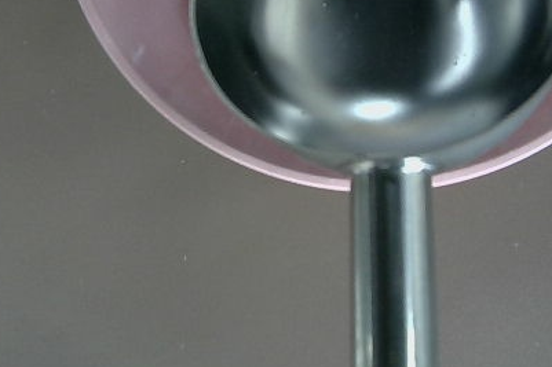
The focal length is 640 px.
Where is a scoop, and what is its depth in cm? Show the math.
Position in the image: (388, 30)
Opposite edges: (196, 36), (520, 123)
Size in pixels = √((520 - 196)² + (123 - 36)²) = 335 px
Real size ≈ 6.6 cm
Depth = focal length · real size / size in pixels = 640 · 6.6 / 335 = 12.6 cm
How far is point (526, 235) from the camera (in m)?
0.270
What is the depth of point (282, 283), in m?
0.273
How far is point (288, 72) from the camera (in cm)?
12.0
